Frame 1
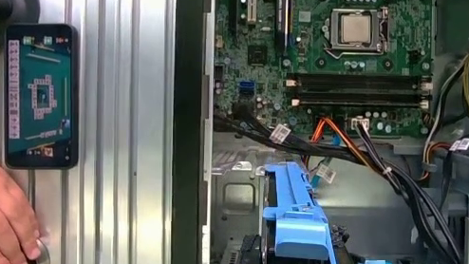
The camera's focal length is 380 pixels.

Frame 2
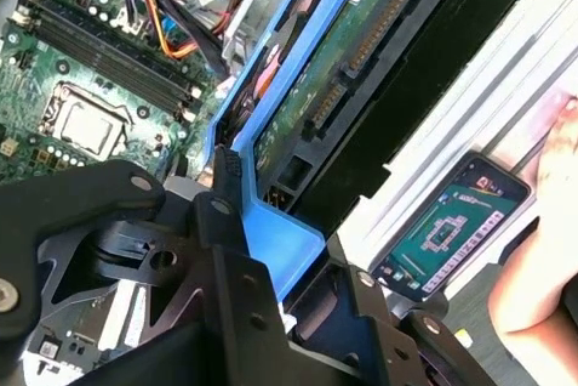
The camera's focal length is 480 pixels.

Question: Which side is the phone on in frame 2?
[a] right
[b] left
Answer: a

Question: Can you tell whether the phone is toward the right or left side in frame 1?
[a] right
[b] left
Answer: b

